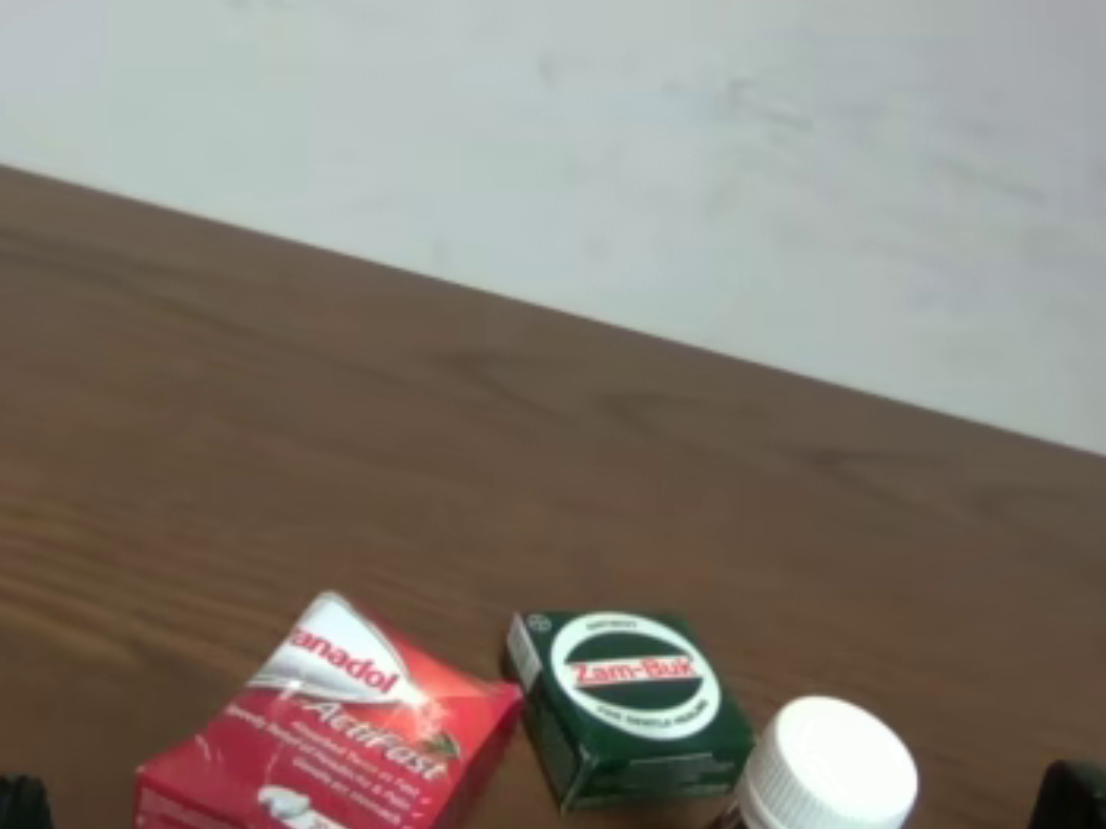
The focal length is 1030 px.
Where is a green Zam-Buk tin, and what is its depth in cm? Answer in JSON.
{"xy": [625, 701], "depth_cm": 32.6}
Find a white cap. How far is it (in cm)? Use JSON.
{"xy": [836, 780], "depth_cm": 19.1}
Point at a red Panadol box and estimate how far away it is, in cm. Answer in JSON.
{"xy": [329, 789], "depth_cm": 25.6}
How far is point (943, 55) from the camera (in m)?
0.547
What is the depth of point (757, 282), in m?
0.622
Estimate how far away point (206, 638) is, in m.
0.343
